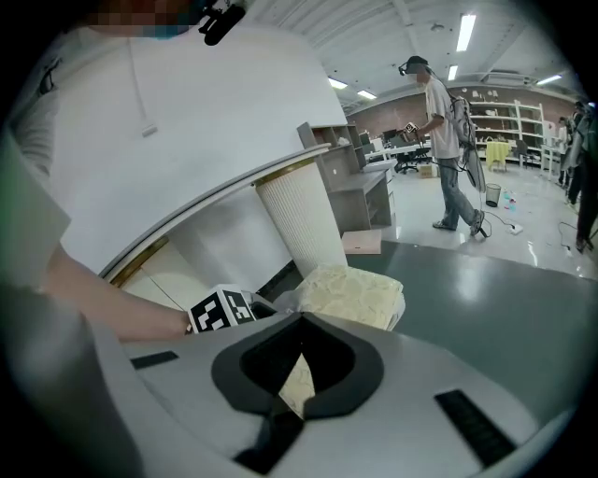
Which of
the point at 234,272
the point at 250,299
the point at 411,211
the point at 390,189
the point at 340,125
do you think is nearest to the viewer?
the point at 250,299

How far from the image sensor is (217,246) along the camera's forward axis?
793 mm

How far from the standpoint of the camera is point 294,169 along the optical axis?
463 mm

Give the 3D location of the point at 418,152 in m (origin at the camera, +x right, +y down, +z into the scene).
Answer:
(3.231, -2.471, 2.859)

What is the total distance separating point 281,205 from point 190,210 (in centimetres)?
32.5

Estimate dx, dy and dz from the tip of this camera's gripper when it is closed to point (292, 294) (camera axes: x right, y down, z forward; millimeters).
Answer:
(-16, 87, 253)

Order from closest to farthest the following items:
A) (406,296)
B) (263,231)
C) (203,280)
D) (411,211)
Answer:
1. (203,280)
2. (406,296)
3. (263,231)
4. (411,211)

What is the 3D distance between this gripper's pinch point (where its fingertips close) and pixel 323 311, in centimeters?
22.8

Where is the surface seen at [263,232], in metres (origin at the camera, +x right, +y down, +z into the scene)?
(-0.270, -0.062, 0.993)

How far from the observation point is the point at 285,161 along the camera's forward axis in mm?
378

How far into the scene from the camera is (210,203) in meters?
0.309

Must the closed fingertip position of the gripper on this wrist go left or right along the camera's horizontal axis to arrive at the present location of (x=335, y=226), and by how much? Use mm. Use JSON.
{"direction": "right", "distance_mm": 176}

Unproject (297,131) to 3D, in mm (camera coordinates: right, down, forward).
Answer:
(-34, -932, 1012)

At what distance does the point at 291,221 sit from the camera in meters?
0.573

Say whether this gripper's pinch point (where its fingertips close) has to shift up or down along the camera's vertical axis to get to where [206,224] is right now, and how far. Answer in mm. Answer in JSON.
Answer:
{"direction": "up", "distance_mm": 153}

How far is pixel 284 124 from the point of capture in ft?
3.056

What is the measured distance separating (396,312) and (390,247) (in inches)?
28.85

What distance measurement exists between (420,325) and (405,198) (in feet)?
7.623

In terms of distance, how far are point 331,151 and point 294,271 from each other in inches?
48.05

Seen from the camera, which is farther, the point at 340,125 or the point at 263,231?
the point at 340,125

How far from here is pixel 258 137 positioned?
2.719 feet

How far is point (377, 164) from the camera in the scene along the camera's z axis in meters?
1.259

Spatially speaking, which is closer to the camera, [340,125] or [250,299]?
[250,299]

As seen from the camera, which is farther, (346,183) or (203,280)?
(346,183)

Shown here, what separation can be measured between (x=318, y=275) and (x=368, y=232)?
0.888 meters

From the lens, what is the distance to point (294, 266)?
47.16 inches

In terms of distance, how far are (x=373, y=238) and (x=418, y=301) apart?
22.81 inches
